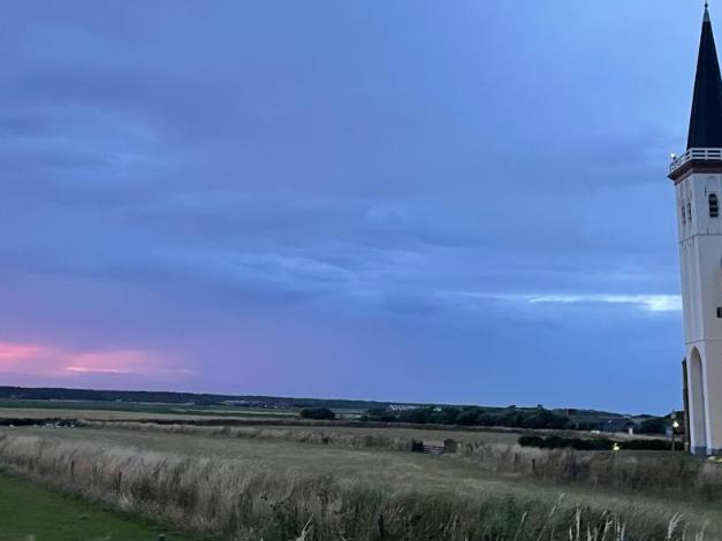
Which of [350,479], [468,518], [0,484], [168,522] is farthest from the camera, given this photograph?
[0,484]

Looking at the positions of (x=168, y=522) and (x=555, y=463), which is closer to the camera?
(x=168, y=522)

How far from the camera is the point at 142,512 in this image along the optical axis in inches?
1059

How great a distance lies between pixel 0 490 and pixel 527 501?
23.3m

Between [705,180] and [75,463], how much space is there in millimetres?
39171

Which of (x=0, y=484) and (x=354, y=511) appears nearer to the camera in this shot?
(x=354, y=511)

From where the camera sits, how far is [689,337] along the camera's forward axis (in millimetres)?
58723

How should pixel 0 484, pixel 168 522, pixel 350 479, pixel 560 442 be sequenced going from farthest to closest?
pixel 560 442
pixel 0 484
pixel 168 522
pixel 350 479

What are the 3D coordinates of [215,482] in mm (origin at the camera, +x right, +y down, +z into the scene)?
(-3392, 4937, 23294)

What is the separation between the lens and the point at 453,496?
56.2ft

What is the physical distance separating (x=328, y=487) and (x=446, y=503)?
331 centimetres

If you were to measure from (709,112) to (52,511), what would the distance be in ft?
150

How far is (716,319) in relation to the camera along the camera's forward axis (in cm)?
5625

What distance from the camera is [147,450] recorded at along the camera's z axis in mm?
32909

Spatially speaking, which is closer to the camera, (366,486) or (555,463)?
(366,486)

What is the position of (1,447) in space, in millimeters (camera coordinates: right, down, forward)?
(-17011, 8351, 46827)

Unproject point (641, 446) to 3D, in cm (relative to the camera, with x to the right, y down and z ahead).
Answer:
(1617, 1009, 5859)

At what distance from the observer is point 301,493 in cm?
1940

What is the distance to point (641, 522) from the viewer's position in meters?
15.6

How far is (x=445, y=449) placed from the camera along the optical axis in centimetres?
5907

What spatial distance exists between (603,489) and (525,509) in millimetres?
21319

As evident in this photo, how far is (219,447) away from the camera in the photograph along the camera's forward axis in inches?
2008

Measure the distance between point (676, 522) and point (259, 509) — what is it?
8.82 m
